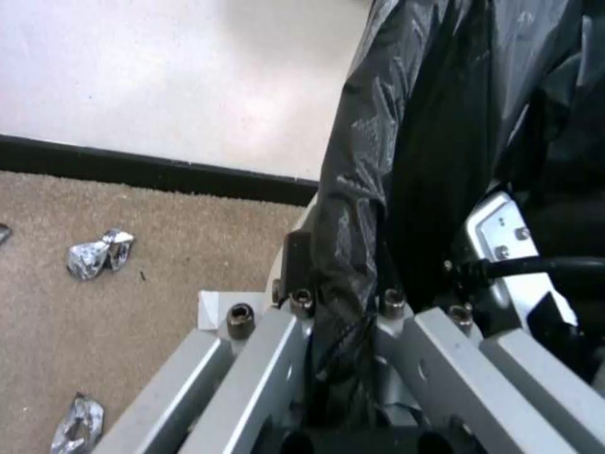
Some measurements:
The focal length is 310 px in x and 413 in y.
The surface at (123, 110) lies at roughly 48.6 cm from the camera.
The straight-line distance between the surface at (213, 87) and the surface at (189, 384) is 46.5 cm.
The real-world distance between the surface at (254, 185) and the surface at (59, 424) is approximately 40.3 cm.
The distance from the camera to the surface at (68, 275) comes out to 46.2 cm.
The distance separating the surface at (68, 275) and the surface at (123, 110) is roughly 20.8 cm.
